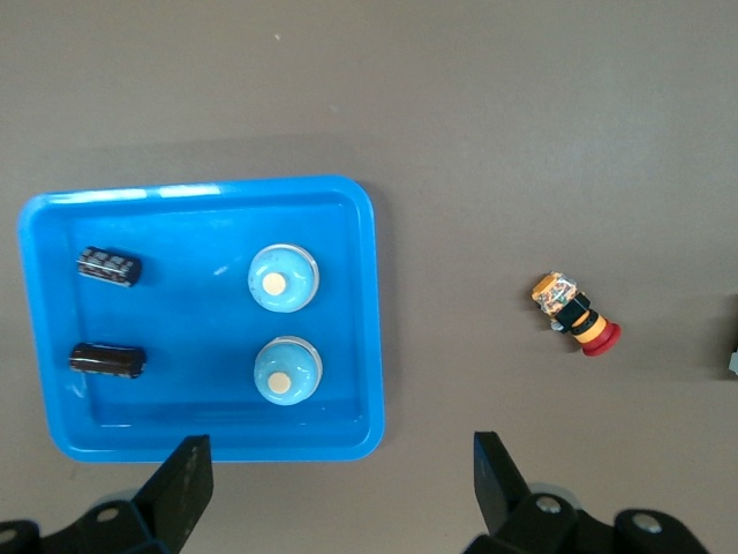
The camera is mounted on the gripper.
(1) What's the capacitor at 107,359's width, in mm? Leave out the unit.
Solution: 26
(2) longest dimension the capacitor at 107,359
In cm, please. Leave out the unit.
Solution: 6.8
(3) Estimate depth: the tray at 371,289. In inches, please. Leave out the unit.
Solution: 15.5
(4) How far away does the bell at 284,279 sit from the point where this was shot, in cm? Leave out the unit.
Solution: 38.5
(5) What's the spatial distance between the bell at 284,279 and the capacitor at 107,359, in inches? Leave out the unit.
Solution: 7.8
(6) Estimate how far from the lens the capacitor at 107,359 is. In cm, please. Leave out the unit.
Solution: 42.4
